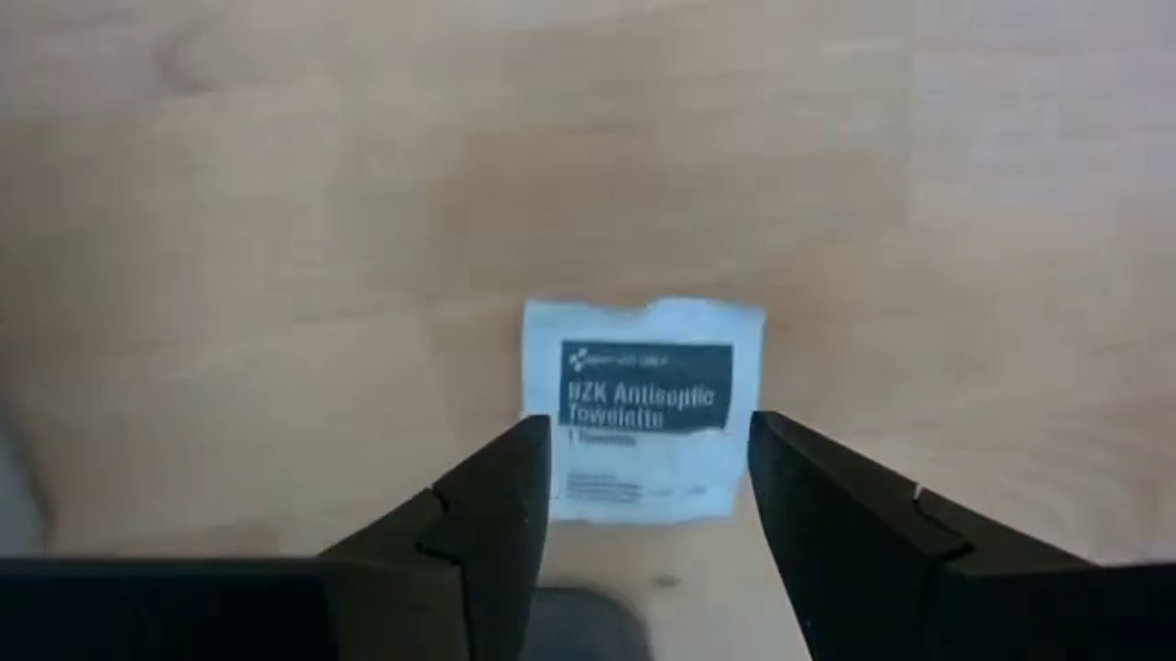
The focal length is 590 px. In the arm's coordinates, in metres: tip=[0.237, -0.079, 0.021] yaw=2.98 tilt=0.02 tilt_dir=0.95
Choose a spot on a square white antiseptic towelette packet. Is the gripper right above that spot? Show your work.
Square white antiseptic towelette packet: pixel (638, 375)
Where the gripper would land: (642, 383)
Offset right in the image ≈ -0.001 m
Offset up in the image ≈ 0.002 m
Image right, in the arm's axes = (cos(yaw), sin(yaw)) = (cos(2.98), sin(2.98)) = (-0.987, 0.161)
Image up, in the arm's axes = (-sin(yaw), cos(yaw)) = (-0.161, -0.987)
Move = offset right × image right + offset up × image up = -0.001 × (-0.987, 0.161) + 0.002 × (-0.161, -0.987) = (0.001, -0.002) m
Target = tip + move = (0.237, -0.079) + (0.001, -0.002) = (0.238, -0.081) m
Length of the move = √(0.001² + (-0.002)²) = 0.002 m
Lined up (within 0.02 m)? 0.002 < 0.02, so yes
